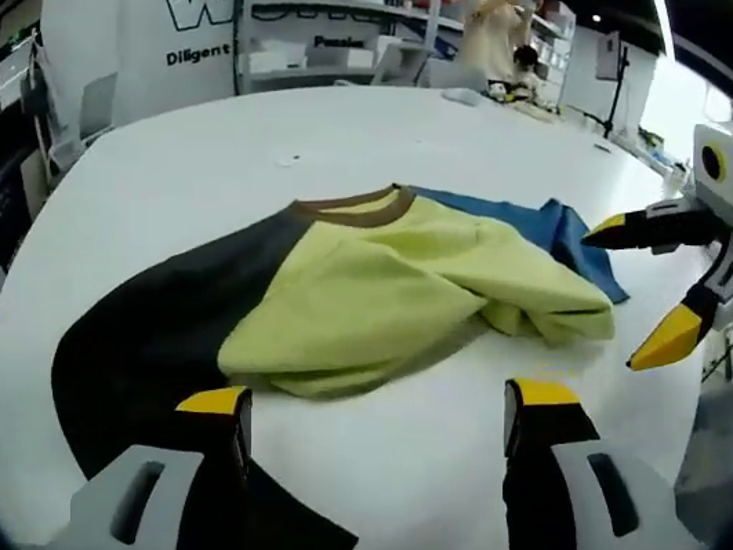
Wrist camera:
Q1. Can you tell if the round white table at pixel <193, 174> is closer to the camera than the point at <420, 62>?
A1. Yes

Q2. depth of the point at <580, 246>
(Unit: centimeters) No need to be exact. Don't use digits.
A2. Twenty-seven centimetres

Q3. Give me the depth of the point at <460, 101>. (Unit: centimeters) No need to be exact. Don't use digits.
A3. Eighty-seven centimetres

Q4. What's the z-distance of the point at <327, 76> from the camera? (Unit: centimeters) No need to be exact. Don't use digits.
A4. One hundred ninety-two centimetres

Q5. what is distance of the point at <534, 193> to the camera
(Unit: centimeters) No need to be exact. Don't use digits.
A5. Thirty-eight centimetres

